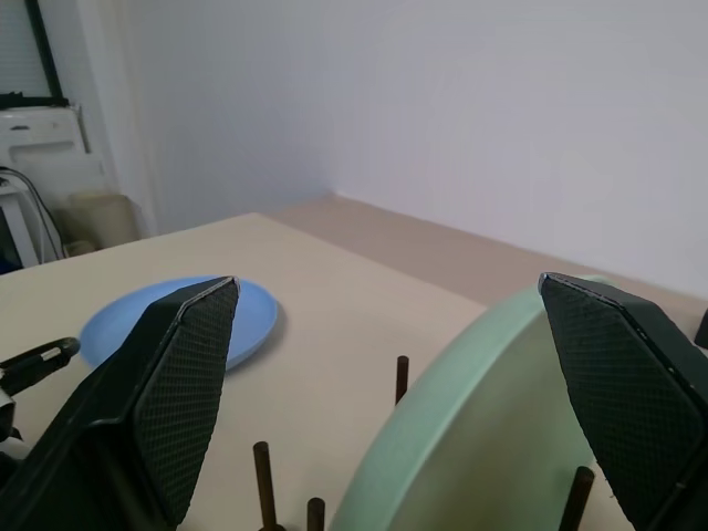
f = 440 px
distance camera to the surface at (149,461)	2.4 inches
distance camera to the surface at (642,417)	2.6 inches
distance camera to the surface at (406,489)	3.6 inches
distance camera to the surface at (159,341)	2.6 inches
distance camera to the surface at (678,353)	2.5 inches
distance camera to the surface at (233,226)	30.5 inches
